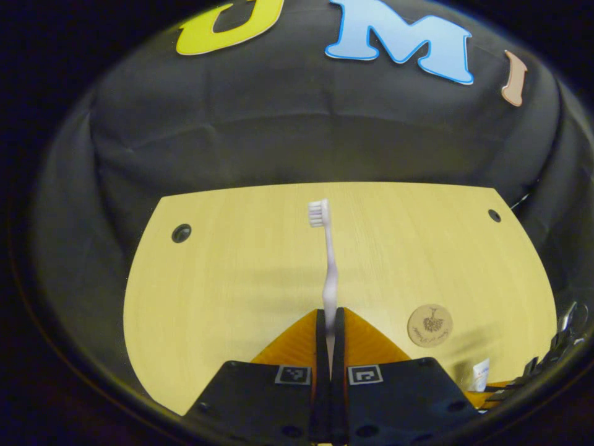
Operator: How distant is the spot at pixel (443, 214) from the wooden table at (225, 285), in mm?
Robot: 584mm
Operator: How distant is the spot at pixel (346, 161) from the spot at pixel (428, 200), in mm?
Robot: 276mm
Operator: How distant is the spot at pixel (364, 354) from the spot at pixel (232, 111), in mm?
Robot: 585mm
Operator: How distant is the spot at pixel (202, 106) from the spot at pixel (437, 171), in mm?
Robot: 775mm
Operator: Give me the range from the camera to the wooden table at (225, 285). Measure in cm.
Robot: 36.6cm
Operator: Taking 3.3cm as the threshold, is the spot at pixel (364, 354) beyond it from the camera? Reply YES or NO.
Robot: YES
